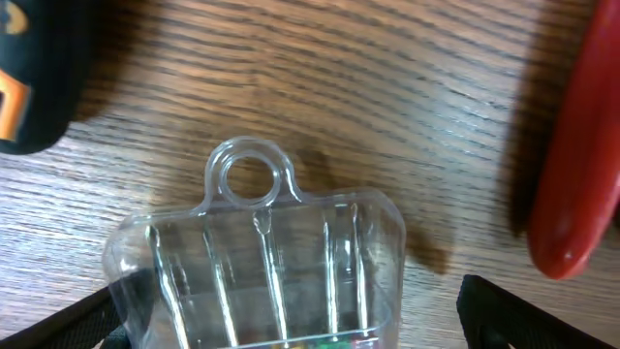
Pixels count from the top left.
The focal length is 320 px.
the red handle left/right of gripper:
Right.
the case from gripper fingertips:
0.02 m.
gripper-frame up/down to the red handle:
0.05 m up.
